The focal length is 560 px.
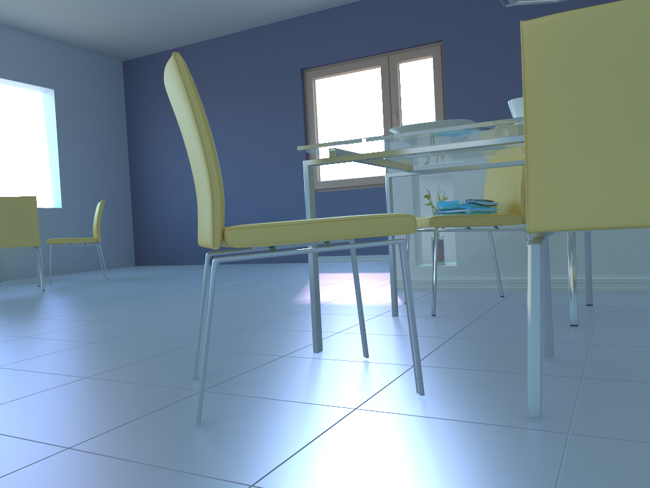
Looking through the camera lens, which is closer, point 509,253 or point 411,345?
point 411,345

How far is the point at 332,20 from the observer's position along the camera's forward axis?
18.1 feet

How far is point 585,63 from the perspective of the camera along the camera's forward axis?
36.9 inches

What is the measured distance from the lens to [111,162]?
6.67 metres

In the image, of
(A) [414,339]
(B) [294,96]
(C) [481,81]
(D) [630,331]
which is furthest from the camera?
(B) [294,96]

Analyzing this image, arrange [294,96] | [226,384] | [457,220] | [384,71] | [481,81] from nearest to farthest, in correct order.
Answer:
[226,384] < [457,220] < [481,81] < [384,71] < [294,96]

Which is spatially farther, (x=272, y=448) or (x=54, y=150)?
(x=54, y=150)

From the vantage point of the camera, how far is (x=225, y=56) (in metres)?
6.15

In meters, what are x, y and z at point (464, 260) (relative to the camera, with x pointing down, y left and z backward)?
(0.08, -0.70, -2.83)

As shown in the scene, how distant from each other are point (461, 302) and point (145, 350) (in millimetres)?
1363

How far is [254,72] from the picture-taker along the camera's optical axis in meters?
5.98

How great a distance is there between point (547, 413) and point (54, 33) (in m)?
6.27

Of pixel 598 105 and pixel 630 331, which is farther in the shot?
pixel 630 331

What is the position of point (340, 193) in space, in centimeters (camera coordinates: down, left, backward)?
(-50, -15, -558)

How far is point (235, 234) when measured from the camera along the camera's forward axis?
1.07 meters

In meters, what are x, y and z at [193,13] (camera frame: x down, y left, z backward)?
(-2.24, 1.28, -5.47)

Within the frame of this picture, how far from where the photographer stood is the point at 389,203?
216cm

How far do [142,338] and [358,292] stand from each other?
92 cm

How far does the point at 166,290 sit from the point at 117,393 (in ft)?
7.97

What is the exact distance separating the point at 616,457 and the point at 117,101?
6935mm

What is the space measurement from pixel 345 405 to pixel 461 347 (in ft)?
1.87

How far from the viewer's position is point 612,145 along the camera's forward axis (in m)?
0.95

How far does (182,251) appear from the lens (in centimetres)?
658
